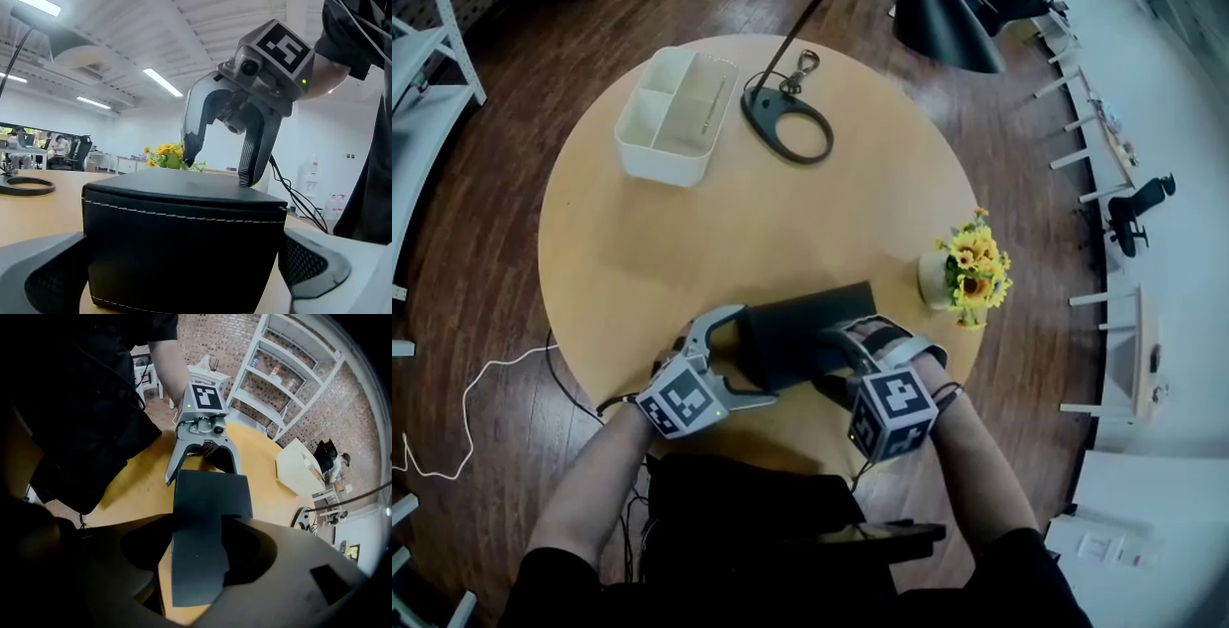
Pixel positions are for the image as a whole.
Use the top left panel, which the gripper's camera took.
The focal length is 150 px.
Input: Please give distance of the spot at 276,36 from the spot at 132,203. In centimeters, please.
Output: Approx. 20 centimeters
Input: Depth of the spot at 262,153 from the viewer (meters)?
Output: Approx. 0.15 meters
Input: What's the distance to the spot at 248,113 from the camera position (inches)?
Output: Approx. 6 inches
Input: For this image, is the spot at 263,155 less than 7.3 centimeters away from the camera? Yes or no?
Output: No
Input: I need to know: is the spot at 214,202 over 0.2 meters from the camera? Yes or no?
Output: No
